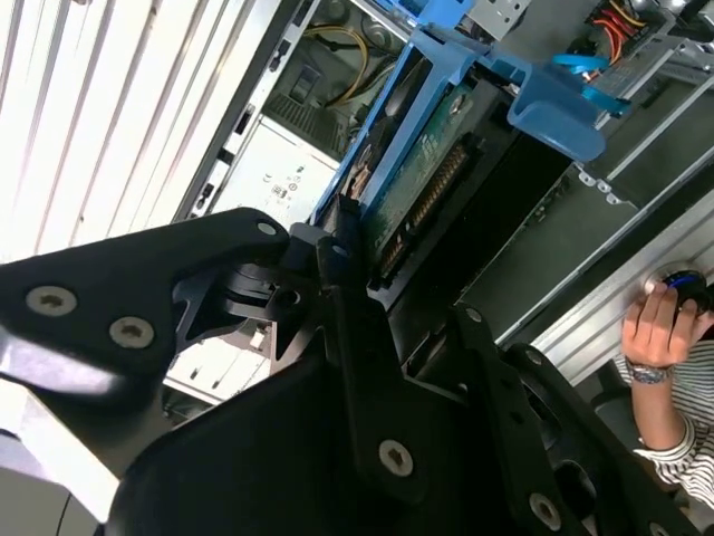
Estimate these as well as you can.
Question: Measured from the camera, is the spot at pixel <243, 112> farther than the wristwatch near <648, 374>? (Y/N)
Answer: N

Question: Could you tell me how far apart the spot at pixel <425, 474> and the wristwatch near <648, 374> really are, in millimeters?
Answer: I get 753 millimeters.

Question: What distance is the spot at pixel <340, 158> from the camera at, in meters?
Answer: The depth is 0.384 meters.

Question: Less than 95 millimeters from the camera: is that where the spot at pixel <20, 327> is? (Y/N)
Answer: Y

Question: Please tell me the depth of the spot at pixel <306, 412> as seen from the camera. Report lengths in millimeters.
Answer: About 72 millimeters.

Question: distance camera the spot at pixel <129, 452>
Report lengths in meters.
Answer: Close to 0.061 meters.

